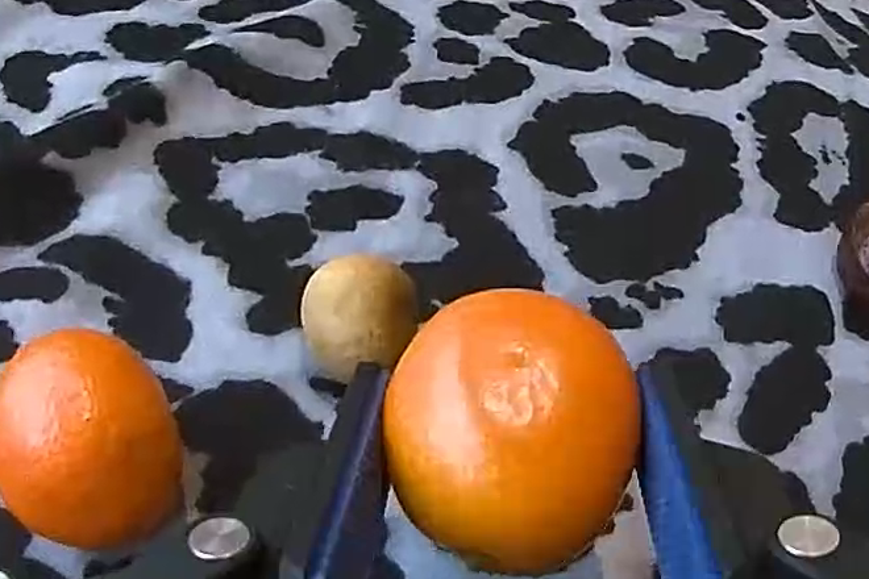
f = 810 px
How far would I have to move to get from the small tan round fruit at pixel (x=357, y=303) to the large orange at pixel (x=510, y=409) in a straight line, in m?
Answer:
0.06 meters
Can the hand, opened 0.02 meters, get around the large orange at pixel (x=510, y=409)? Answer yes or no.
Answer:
No
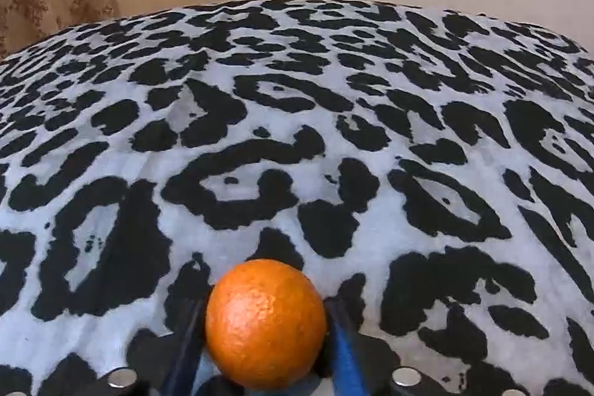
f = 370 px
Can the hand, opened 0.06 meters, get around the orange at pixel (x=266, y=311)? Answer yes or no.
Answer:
Yes
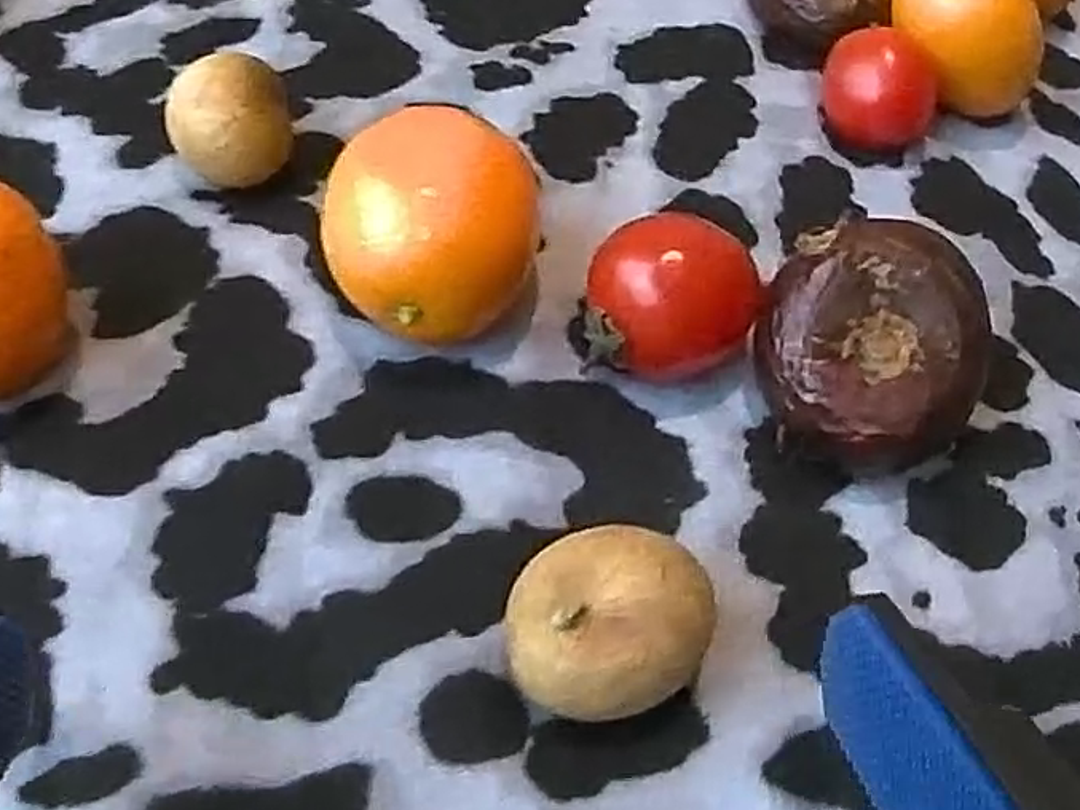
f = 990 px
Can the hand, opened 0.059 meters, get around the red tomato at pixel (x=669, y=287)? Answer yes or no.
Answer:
Yes
